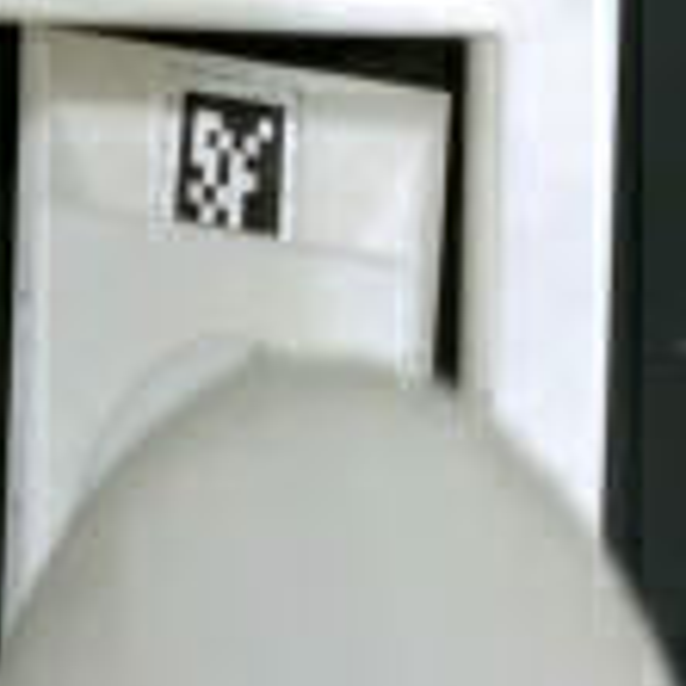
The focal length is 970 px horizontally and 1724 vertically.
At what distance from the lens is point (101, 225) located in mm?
180

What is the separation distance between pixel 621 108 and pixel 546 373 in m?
0.044

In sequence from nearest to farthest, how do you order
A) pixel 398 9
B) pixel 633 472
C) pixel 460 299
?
pixel 398 9 → pixel 460 299 → pixel 633 472

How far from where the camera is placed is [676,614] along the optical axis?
0.691ft

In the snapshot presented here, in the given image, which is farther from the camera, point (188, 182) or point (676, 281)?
point (676, 281)

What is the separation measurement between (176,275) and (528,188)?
2.54 inches

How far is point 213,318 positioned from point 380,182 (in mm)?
35

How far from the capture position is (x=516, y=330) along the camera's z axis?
0.172m

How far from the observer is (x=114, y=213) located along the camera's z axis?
18.0 centimetres

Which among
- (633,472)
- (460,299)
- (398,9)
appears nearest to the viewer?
(398,9)

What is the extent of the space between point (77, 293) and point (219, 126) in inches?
1.27

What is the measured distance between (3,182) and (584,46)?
0.112m

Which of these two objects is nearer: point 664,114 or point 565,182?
point 565,182

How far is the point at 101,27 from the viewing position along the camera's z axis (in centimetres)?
17.9

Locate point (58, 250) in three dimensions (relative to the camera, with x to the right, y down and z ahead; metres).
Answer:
(-0.054, -0.010, 0.180)

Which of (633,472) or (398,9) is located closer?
(398,9)

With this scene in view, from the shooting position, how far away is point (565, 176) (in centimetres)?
17.1

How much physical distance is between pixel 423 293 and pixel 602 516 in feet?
0.164

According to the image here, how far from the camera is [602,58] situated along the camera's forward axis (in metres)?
0.170

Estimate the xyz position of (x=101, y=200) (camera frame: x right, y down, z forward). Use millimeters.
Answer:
(-45, -15, 180)

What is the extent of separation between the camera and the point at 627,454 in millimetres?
207

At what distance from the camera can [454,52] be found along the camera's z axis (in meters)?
0.184

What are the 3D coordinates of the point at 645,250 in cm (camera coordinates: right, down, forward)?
(6.1, -1.1, 20.3)
